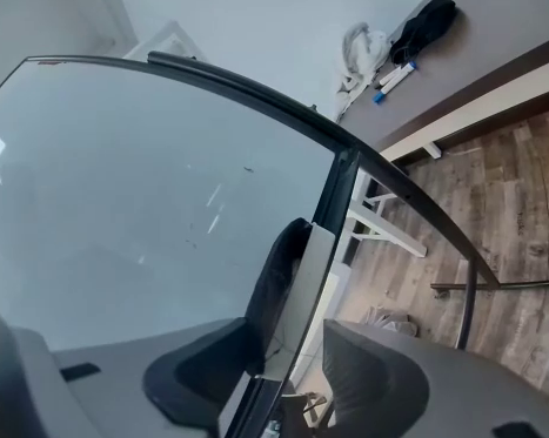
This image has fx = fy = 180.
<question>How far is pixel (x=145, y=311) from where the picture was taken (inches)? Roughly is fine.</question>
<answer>It's 5in away.</answer>
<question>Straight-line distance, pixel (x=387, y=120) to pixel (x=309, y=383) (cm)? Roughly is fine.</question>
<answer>Roughly 155cm.</answer>
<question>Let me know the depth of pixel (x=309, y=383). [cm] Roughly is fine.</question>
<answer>Close to 96cm.</answer>
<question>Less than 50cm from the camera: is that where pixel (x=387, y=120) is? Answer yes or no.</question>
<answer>Yes.</answer>
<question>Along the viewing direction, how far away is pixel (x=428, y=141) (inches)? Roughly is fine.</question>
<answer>Estimated at 10in.</answer>
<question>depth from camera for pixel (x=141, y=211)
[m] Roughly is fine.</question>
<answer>I'd say 0.15m.</answer>
